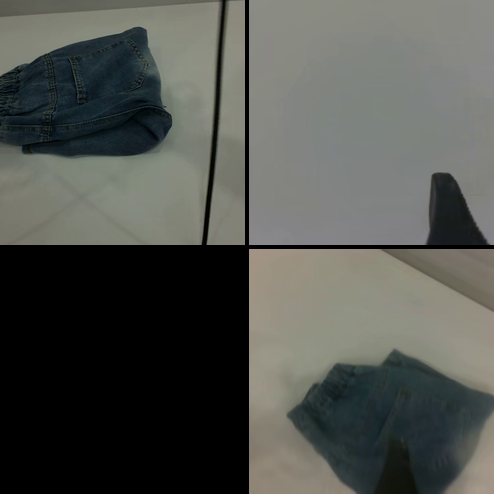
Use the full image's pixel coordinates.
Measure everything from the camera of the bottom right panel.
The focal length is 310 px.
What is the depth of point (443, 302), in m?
0.606
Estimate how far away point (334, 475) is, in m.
0.533
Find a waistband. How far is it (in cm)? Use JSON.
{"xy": [332, 384], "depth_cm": 55.0}
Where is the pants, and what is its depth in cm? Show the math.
Position in the image: (413, 422)
Edges: (311, 387), (465, 465)
Size in the image = sqrt((465 - 311)**2 + (465 - 387)**2) = 173 px
Actual size ~ 29.3 cm
Distance from the camera = focal length * actual size / size in the image = 310 * 29.3 / 173 = 52.5 cm
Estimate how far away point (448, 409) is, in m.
0.511
